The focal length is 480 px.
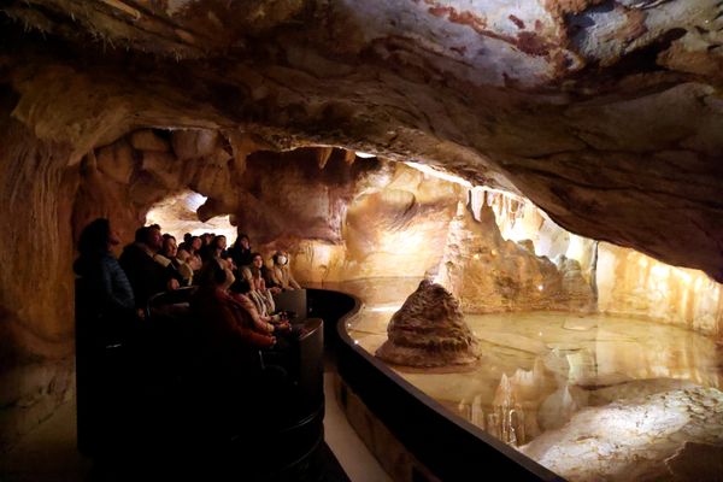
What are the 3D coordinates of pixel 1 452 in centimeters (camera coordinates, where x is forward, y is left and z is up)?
(386, 291, -171)

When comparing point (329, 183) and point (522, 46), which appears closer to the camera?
point (522, 46)

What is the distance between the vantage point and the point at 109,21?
3.08m

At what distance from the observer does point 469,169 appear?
6.66m

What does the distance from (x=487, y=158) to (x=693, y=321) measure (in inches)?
284

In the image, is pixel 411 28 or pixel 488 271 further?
pixel 488 271

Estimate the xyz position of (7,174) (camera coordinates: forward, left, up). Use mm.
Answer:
(4328, 3208, 607)

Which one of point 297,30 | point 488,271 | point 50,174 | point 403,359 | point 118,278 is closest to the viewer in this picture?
point 297,30

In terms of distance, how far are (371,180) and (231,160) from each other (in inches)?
155

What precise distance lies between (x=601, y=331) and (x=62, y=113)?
9.17m

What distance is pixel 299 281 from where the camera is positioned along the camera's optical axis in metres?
13.8

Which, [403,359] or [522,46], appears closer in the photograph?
[522,46]

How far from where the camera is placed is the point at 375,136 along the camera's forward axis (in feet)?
18.7

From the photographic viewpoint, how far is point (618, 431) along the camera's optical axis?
455 cm

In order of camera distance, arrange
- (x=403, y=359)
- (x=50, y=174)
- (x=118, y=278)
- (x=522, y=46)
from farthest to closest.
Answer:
1. (x=403, y=359)
2. (x=50, y=174)
3. (x=118, y=278)
4. (x=522, y=46)

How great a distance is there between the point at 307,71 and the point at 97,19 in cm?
141

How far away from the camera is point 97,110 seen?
512cm

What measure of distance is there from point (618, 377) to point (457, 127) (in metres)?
4.47

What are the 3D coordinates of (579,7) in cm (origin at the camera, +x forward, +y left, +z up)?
(223, -102, 109)

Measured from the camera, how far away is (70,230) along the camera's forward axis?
6215 millimetres

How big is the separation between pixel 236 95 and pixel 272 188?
8030mm

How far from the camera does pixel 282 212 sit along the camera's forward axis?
12.5 metres

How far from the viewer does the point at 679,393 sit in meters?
5.57
